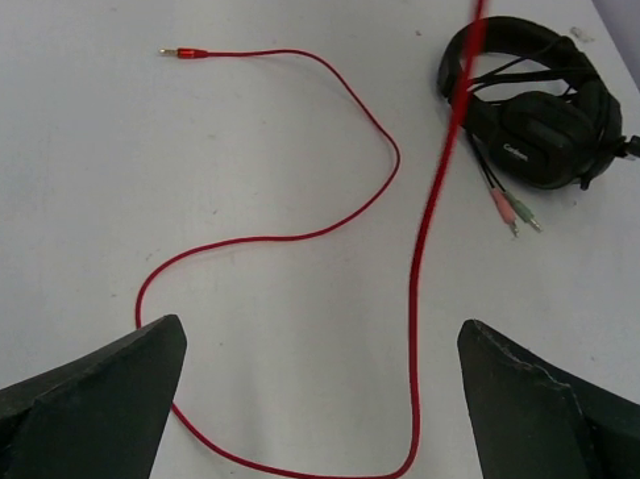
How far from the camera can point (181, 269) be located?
342 mm

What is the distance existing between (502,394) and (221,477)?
22.4cm

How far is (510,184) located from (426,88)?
12.2 centimetres

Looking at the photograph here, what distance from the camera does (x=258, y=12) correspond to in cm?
48.3

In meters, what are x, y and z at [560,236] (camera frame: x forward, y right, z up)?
(0.449, 0.213, 0.003)

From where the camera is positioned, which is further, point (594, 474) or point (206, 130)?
point (206, 130)

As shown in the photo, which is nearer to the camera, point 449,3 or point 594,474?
point 594,474

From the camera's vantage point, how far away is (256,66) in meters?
0.449

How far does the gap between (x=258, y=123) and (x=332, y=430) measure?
24.3cm

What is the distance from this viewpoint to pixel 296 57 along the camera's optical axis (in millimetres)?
468

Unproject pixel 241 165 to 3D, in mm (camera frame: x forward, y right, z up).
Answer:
(395, -59, 55)

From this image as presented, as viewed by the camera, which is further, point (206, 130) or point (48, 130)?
point (206, 130)

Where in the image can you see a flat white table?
(79, 175)

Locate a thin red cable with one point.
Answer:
[414, 361]

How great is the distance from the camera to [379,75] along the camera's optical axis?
19.14 inches

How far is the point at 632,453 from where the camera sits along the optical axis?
0.197 ft

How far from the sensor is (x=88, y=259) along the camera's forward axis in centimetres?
32.9

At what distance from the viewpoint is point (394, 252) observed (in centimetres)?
39.3

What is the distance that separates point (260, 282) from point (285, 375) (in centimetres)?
6.6
